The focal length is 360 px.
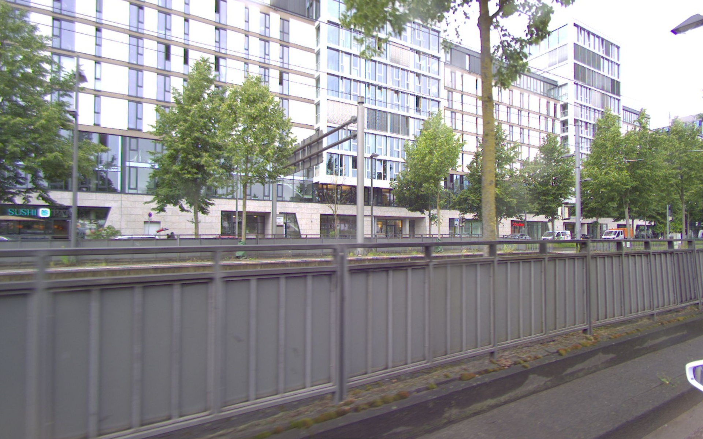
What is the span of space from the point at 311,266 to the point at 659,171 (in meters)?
28.8

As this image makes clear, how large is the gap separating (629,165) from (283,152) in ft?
94.6

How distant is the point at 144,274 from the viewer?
9743mm

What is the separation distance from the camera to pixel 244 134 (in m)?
13.7

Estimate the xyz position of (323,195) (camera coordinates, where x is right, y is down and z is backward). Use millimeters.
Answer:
(-3707, -3085, -42935)

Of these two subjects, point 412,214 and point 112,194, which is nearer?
point 112,194

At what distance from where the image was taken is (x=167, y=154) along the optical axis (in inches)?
858

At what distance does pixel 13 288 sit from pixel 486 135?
1029cm

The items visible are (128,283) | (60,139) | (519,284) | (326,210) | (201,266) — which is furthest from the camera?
(326,210)

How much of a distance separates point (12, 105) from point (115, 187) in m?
15.1

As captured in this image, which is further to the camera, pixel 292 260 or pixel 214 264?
pixel 292 260

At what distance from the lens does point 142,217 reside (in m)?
33.4

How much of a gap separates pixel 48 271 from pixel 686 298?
1254 cm

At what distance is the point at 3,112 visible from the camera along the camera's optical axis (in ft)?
55.1

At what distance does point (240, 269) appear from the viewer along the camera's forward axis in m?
11.1

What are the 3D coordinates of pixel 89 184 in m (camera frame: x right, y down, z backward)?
(-23.33, -3.23, -31.74)

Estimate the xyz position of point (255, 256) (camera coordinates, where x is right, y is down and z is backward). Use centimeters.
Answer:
(-357, 121, -1302)

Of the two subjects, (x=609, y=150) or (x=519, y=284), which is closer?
(x=519, y=284)

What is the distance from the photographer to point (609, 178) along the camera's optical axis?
87.9ft

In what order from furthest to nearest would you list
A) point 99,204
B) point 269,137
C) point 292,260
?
point 99,204
point 269,137
point 292,260

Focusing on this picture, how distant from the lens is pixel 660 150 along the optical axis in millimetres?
28161

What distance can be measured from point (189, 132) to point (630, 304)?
21733mm

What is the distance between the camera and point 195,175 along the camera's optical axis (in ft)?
78.1
